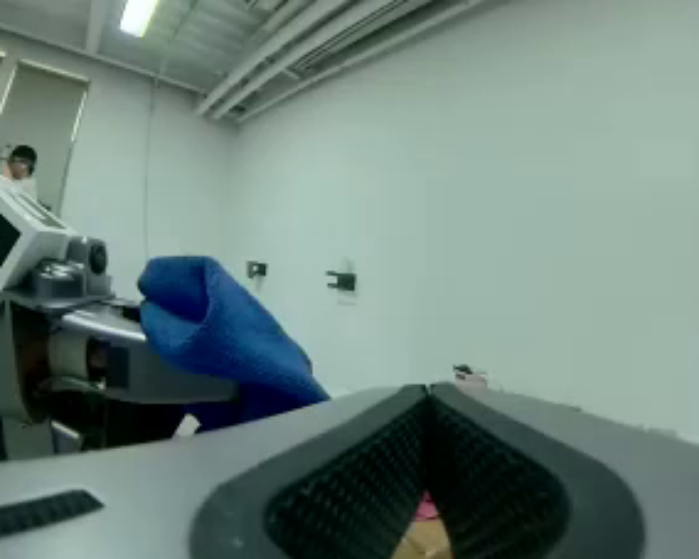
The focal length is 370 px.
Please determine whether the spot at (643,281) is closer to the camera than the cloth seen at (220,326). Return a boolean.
False
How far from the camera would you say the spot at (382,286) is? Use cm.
201.1 centimetres
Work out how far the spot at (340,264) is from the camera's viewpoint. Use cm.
231.4 centimetres
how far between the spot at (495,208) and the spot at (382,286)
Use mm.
776 millimetres
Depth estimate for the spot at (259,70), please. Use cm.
288.0 centimetres
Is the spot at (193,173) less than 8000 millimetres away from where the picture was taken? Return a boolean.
True
